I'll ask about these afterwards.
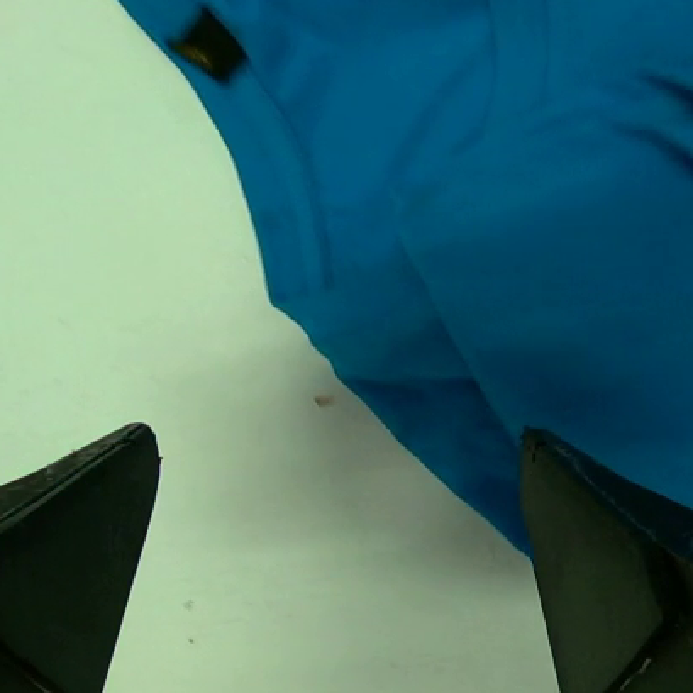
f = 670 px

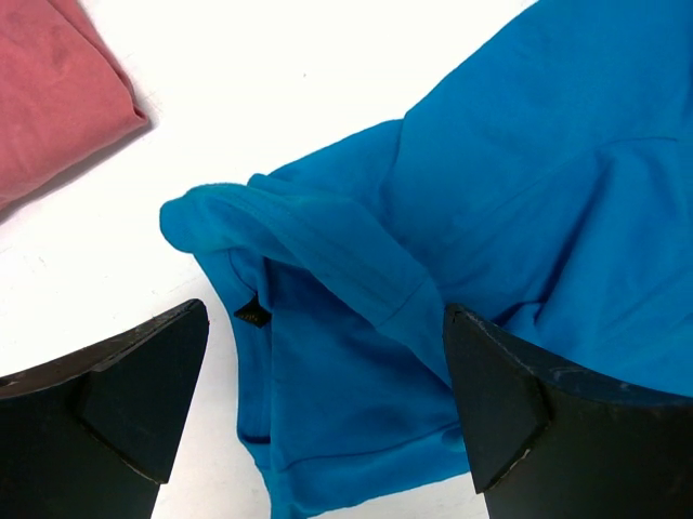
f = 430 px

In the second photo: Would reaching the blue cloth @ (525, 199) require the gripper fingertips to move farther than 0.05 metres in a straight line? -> Yes
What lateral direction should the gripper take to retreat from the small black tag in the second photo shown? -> Right
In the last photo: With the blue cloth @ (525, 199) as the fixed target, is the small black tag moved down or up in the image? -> Up
